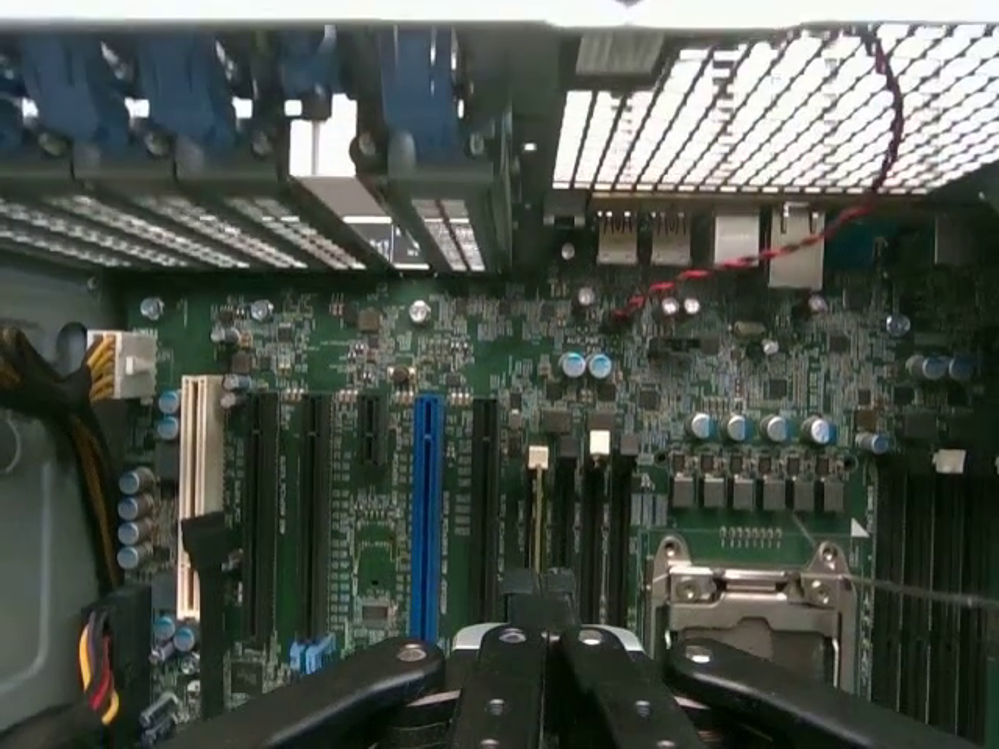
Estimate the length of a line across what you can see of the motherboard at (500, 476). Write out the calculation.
Real size ~ 28.9 cm
Edges: (122, 486), (967, 464)
Size in the image = sqrt((967 - 122)**2 + (486 - 464)**2) = 845 px
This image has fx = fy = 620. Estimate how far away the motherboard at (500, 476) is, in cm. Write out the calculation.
Distance from the camera = focal length * real size / size in the image = 620 * 28.9 / 845 = 21.2 cm
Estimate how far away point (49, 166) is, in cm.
11.8
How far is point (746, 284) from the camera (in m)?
0.210
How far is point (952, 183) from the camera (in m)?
0.171
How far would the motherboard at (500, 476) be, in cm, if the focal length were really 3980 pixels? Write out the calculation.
Distance from the camera = focal length * real size / size in the image = 3980 * 28.9 / 845 = 136.1 cm
